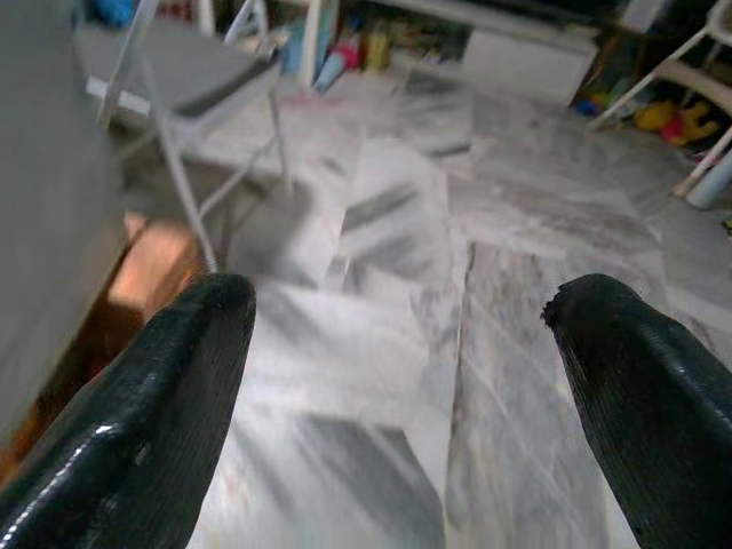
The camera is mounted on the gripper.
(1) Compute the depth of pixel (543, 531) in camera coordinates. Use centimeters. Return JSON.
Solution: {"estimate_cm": 84.3}
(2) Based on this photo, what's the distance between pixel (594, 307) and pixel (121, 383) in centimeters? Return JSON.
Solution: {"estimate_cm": 7.8}
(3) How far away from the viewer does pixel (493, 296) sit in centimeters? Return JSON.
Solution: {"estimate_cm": 123.4}
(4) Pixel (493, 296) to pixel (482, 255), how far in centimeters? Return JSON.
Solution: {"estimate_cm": 15.6}
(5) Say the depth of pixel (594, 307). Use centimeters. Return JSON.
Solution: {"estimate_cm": 8.6}
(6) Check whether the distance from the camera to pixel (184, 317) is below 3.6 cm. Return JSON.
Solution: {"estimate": false}
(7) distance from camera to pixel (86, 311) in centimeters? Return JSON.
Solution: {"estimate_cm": 70.2}
